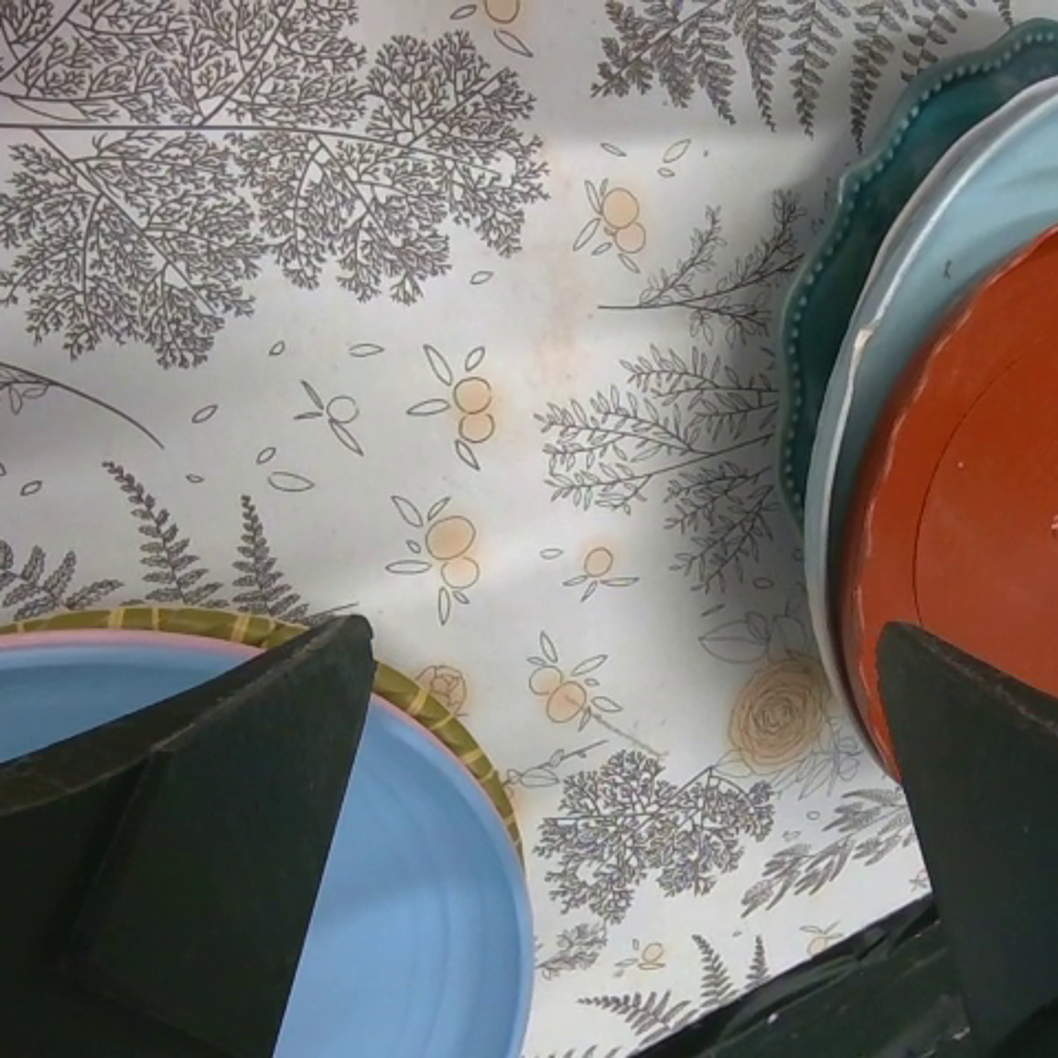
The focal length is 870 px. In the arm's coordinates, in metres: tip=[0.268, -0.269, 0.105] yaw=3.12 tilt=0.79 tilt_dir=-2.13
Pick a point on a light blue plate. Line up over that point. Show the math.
Light blue plate: pixel (415, 964)
Going straight down, the gripper lands at: (471, 541)
Error right in the picture ≈ -0.027 m
Error up in the picture ≈ -0.095 m
Picture right, in the arm's axes = (cos(yaw), sin(yaw)) = (cos(3.12), sin(3.12)) = (-1.000, 0.022)
Picture up, in the arm's axes = (-sin(yaw), cos(yaw)) = (-0.022, -1.000)
Move = error right × picture right + error up × picture up = -0.027 × (-1.000, 0.022) + (-0.095) × (-0.022, -1.000) = (0.029, 0.094) m
New position = tip + move = (0.268, -0.269) + (0.029, 0.094) = (0.297, -0.175) m
Length of the move = √(0.029² + 0.094²) = 0.098 m
Lined up before the move (within 0.02 m)? 0.098 ≥ 0.02, so no
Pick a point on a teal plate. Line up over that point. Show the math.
Teal plate: pixel (964, 89)
Going straight down, the gripper lands at: (471, 541)
Error right in the picture ≈ 0.128 m
Error up in the picture ≈ 0.117 m
Picture right, in the arm's axes = (cos(yaw), sin(yaw)) = (cos(3.12), sin(3.12)) = (-1.000, 0.022)
Picture up, in the arm's axes = (-sin(yaw), cos(yaw)) = (-0.022, -1.000)
Move = error right × picture right + error up × picture up = 0.128 × (-1.000, 0.022) + 0.117 × (-0.022, -1.000) = (-0.131, -0.114) m
New position = tip + move = (0.268, -0.269) + (-0.131, -0.114) = (0.137, -0.383) m
Length of the move = √((-0.131)² + (-0.114)²) = 0.174 m
Lined up before the move (within 0.02 m)? 0.174 ≥ 0.02, so no
